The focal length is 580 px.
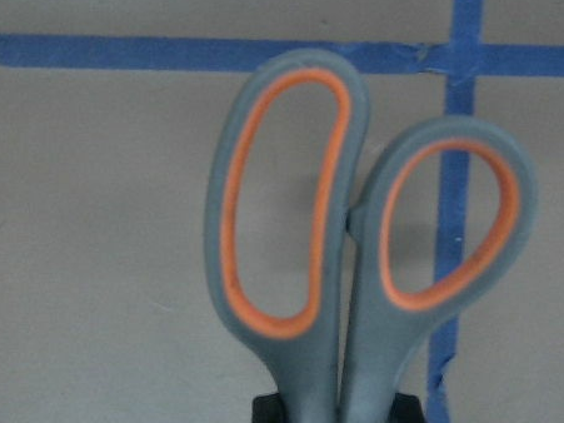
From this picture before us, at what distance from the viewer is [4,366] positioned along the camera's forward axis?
0.199 metres

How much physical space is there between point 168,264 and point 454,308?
0.310 feet

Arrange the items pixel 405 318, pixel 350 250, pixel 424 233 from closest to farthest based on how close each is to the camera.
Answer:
pixel 405 318 → pixel 350 250 → pixel 424 233

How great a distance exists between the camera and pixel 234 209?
6.86 inches

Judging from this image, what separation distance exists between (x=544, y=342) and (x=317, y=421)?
0.336ft

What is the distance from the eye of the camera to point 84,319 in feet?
0.648

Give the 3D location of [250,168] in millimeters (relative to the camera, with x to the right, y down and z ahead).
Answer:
(-10, -14, 192)

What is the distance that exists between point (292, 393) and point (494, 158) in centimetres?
8.7

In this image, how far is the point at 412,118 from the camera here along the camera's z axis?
19.2cm

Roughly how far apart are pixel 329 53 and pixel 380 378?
10.0 cm

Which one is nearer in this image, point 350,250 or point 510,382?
point 350,250

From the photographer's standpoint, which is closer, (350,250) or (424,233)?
(350,250)

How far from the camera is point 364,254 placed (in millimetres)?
151

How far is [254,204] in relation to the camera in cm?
19.4

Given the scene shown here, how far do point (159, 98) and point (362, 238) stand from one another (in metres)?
0.082

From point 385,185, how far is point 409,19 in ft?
0.212

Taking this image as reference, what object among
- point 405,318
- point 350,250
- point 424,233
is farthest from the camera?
point 424,233

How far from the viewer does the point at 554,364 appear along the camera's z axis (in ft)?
0.682

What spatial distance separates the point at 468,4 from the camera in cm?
18.7

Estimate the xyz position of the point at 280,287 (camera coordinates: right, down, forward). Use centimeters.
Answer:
(0.0, 2.6, 19.9)

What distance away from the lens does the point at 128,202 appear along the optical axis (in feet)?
0.630

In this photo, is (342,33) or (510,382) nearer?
(342,33)

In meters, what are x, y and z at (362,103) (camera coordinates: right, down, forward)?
(0.025, -0.033, 0.180)
